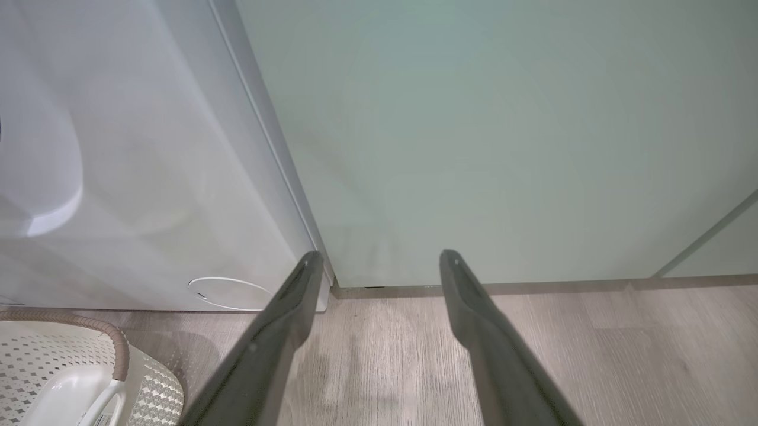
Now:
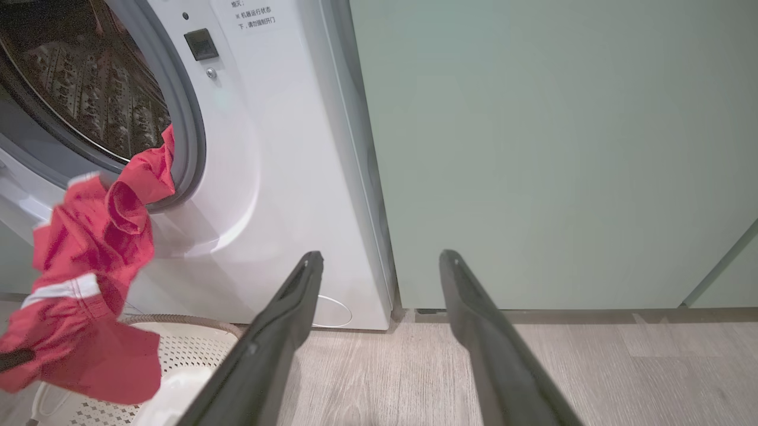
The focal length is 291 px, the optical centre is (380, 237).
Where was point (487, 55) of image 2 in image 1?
out of view
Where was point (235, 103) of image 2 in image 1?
out of view
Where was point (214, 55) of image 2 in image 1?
out of view
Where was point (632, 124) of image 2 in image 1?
[661, 24]
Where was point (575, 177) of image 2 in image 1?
[566, 112]
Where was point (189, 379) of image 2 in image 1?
[83, 380]
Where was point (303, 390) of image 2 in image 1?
hidden
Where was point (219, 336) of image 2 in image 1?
[98, 336]
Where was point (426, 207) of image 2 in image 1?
[352, 158]
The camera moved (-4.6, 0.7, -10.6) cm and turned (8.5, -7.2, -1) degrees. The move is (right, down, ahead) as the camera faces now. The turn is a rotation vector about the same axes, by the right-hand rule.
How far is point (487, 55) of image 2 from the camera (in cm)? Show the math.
In image 1: out of view, so can't triangulate
Estimated depth ≈ 23.0 cm
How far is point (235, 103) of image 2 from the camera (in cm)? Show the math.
In image 1: out of view, so can't triangulate
Estimated depth ≈ 28.3 cm
